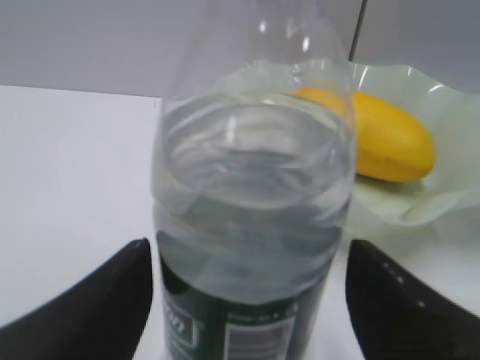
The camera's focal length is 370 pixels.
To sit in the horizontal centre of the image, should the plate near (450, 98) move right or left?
left

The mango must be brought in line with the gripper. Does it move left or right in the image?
left

